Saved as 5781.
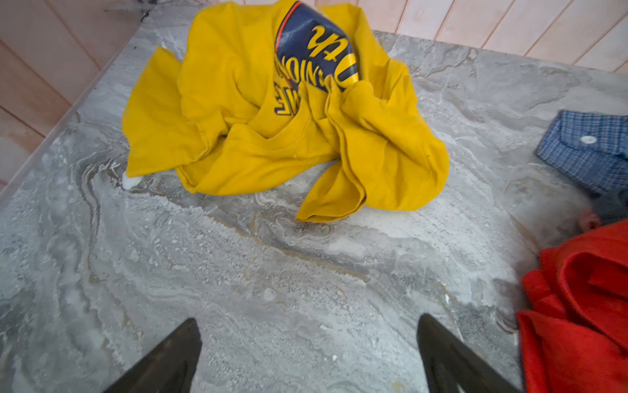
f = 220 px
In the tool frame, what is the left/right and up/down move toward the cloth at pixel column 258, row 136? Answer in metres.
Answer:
About 0.043 meters left and 0.046 meters up.
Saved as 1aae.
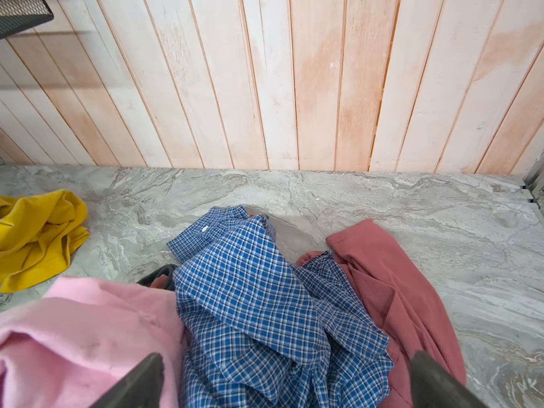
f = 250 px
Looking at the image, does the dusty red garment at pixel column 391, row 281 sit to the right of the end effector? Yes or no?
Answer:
yes
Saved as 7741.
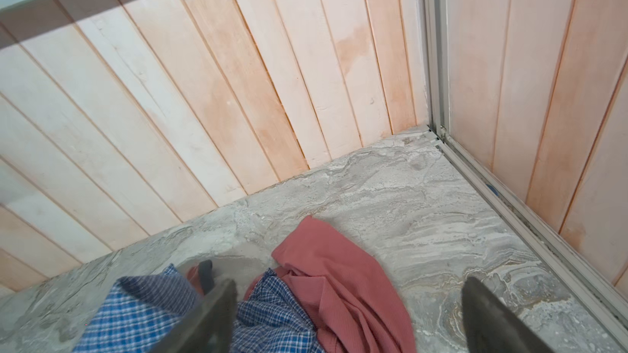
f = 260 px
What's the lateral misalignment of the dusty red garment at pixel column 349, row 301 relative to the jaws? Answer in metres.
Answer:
From here, 0.003 meters right.
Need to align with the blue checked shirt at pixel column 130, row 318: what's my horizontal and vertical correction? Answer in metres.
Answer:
Needs 0.151 meters left and 0.095 meters down to point at the blue checked shirt at pixel column 130, row 318.
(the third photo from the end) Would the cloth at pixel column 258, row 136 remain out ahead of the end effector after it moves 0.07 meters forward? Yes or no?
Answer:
yes
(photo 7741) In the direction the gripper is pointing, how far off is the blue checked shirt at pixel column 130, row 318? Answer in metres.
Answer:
0.049 meters along the approach axis.
